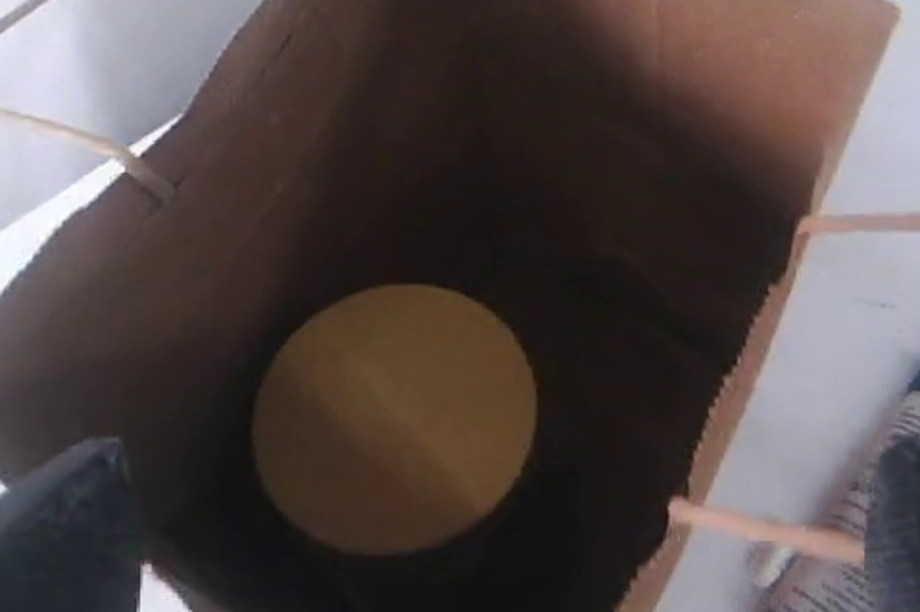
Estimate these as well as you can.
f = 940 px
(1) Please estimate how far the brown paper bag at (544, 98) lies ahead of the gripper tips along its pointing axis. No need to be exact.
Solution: 24 centimeters
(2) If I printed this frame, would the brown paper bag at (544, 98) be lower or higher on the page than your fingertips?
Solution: higher
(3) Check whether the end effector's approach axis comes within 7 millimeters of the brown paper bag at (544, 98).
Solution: no
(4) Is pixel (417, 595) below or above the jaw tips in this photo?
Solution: below
